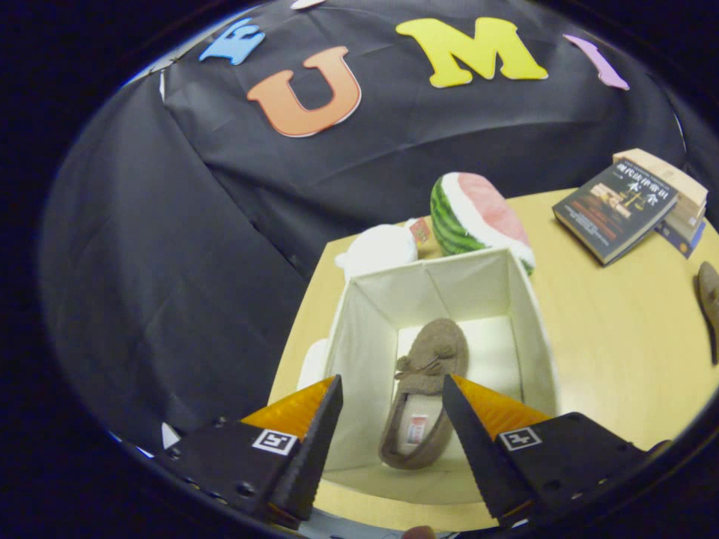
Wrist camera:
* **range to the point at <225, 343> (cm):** 73.4
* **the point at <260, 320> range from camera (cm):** 84.3
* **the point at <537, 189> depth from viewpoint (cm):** 53.4
